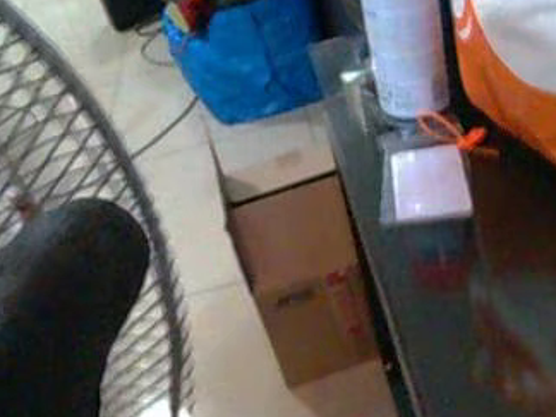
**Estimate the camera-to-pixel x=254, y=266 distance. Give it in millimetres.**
roughly 902 millimeters

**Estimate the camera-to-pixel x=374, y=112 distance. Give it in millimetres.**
roughly 563 millimeters

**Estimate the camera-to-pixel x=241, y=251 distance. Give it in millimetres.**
roughly 916 millimeters

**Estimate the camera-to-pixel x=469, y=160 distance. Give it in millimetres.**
roughly 491 millimeters

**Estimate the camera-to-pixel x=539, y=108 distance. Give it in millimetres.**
roughly 382 millimeters

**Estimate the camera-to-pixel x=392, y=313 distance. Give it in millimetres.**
roughly 431 millimeters

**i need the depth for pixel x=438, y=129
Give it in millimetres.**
roughly 507 millimeters

